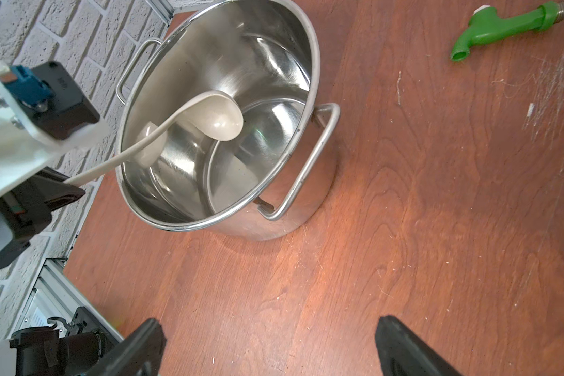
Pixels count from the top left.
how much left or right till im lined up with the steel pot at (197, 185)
13.6 cm to the left
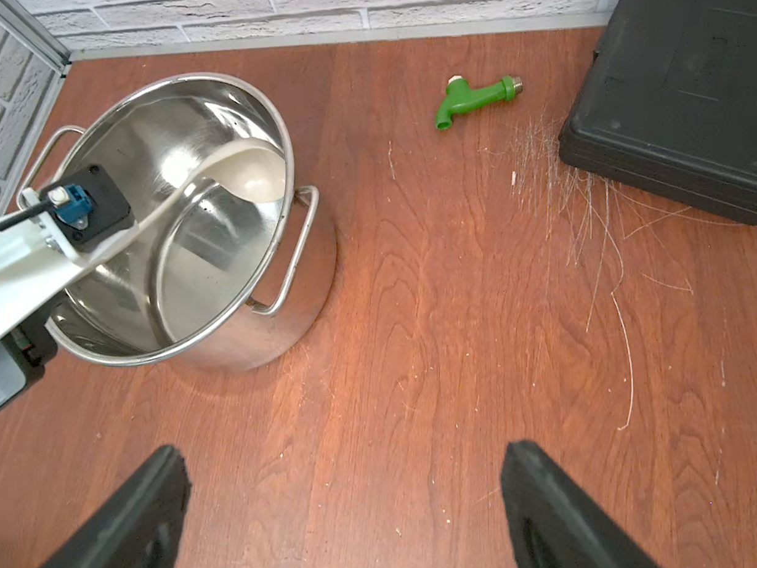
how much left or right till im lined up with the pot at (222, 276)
16.0 cm to the left
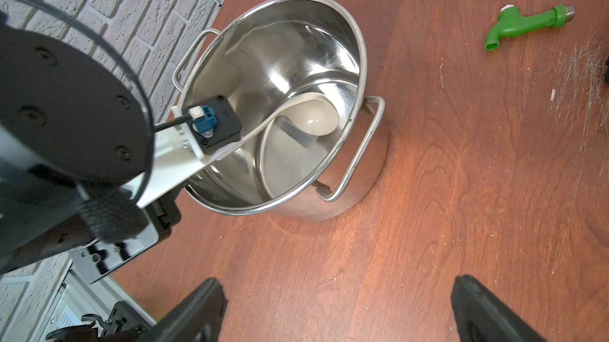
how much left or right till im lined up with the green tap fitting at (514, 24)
25.1 cm to the right
